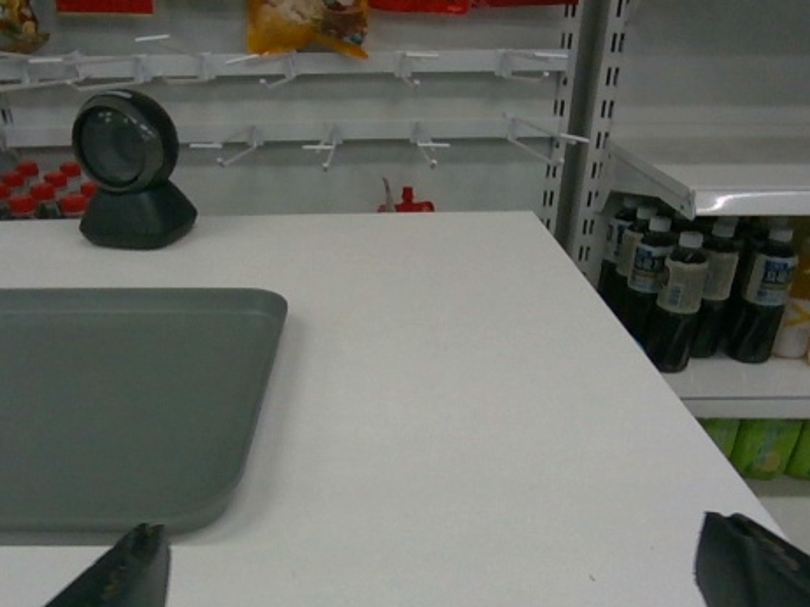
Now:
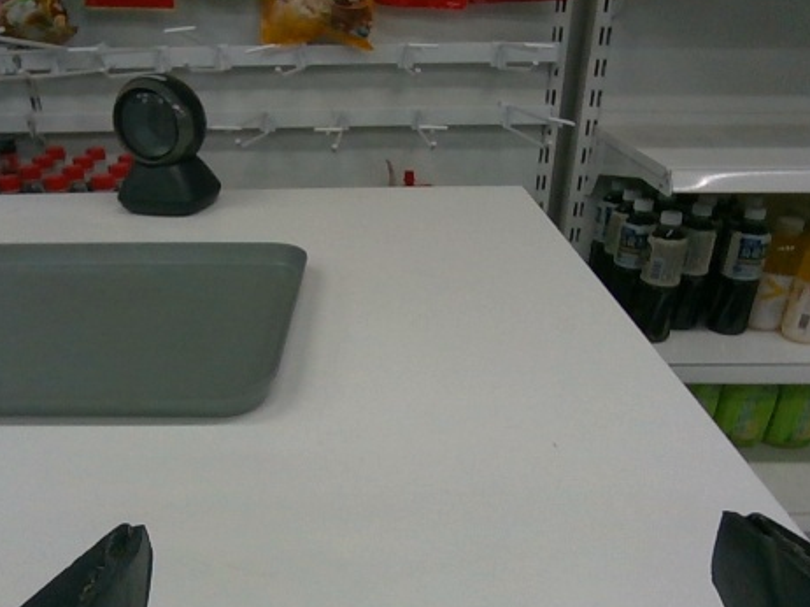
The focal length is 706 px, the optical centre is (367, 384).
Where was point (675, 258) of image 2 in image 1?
[695, 283]
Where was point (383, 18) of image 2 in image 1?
[378, 24]
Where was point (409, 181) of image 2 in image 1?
[407, 198]
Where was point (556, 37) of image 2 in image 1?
[565, 44]
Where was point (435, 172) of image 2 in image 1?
[435, 188]
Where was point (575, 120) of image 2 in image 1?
[586, 134]
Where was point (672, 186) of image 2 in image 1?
[695, 209]
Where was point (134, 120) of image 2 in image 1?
[96, 141]
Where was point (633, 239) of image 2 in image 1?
[649, 261]
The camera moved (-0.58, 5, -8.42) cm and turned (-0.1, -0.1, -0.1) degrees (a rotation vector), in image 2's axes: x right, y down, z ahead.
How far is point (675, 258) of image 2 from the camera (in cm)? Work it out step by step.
Same point in image 1: (695, 283)
Lens distortion: small
Corrected for the turn = (695, 283) rotated by (0.1, 0.1, 0.1) degrees = (697, 282)
Shift in y = 282 − 258 = 24 px
Pixels from centre = 282 − 384 = -102 px
Depth = (focal length × move down − pixels from centre × move ahead) ÷ shift = (706 × 5 − (-102) × (-8.42)) ÷ 24 = (3530 − 858.84) ÷ 24 = 2671.16 ÷ 24 = 111.3 cm
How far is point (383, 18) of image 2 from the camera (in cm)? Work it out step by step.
Same point in image 1: (378, 24)
Lens distortion: small
Corrected for the turn = (378, 24) rotated by (0.1, 0.1, 0.1) degrees = (380, 22)
Shift in y = 22 − 18 = 4 px, too small to triangulate
Depth ≈ 115.4 cm
